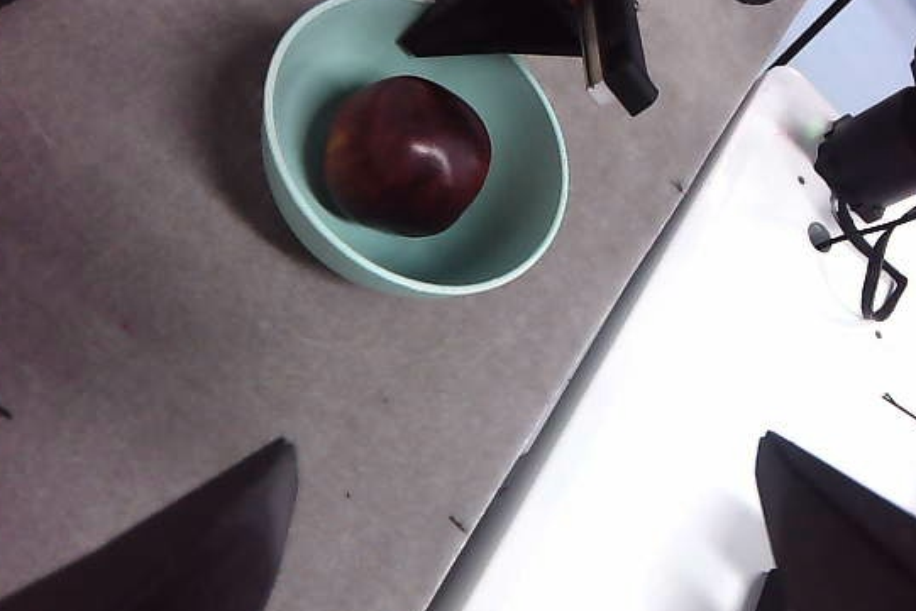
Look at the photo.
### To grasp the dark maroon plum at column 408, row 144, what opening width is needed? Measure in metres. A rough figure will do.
~0.06m

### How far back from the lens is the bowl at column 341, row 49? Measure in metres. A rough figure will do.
~0.30m

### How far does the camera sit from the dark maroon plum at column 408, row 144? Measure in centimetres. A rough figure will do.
~27cm

